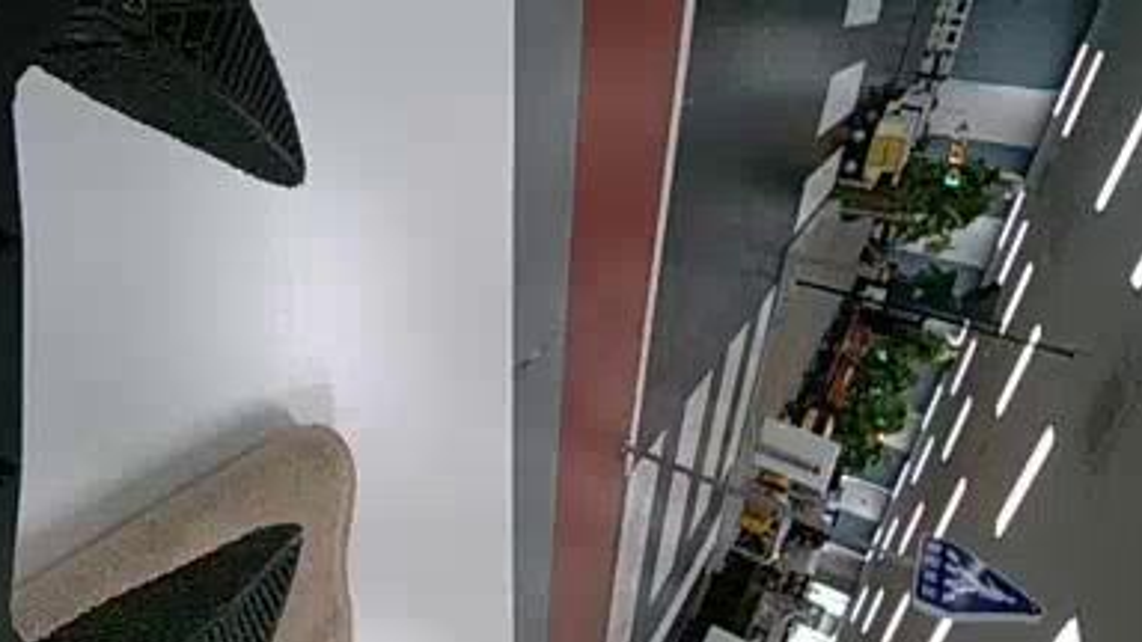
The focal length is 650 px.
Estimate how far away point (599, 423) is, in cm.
325.3
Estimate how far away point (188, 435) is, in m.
0.315
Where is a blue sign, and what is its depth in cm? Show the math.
Position in the image: (962, 592)
Endpoints: (917, 573), (1028, 595)
Apparent size = √((1028 − 917)² + (595 − 573)²) = 113 px
Physical size ≈ 49.2 cm
Depth = focal length × physical size ÷ apparent size = 650 × 49.2 ÷ 113 = 283.0 cm
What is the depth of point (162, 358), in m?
0.292
